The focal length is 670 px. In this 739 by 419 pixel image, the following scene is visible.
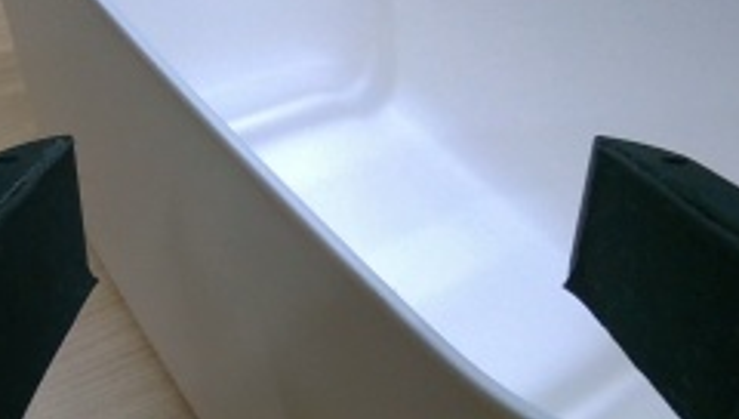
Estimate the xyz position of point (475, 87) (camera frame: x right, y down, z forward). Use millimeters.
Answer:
(46, -54, 305)

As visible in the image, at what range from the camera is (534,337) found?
257 millimetres

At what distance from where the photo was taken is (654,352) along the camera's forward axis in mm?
90

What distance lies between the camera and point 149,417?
0.215m

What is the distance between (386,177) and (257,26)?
0.305 feet

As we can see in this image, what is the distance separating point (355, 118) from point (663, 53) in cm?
13.2

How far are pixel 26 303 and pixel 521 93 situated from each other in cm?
24.5

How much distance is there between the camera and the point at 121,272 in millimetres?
214

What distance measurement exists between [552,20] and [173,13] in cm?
15.8

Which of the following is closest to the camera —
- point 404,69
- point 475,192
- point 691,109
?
point 691,109

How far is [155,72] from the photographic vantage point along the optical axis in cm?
11.7

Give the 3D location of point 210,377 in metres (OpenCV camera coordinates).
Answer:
(-0.044, 0.046, 0.179)

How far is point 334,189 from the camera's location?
0.289 meters

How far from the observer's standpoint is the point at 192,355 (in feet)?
0.609

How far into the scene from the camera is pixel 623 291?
0.095 m

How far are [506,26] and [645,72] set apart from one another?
0.197 feet

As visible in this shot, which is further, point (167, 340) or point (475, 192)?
point (475, 192)

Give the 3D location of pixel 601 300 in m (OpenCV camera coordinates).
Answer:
(0.033, 0.013, 0.100)

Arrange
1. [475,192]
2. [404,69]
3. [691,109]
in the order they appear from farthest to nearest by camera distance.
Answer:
[404,69]
[475,192]
[691,109]

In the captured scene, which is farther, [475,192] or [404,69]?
[404,69]

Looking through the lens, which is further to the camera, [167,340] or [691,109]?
[691,109]

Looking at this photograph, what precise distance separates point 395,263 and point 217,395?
10.5 centimetres

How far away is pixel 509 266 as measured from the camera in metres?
0.276
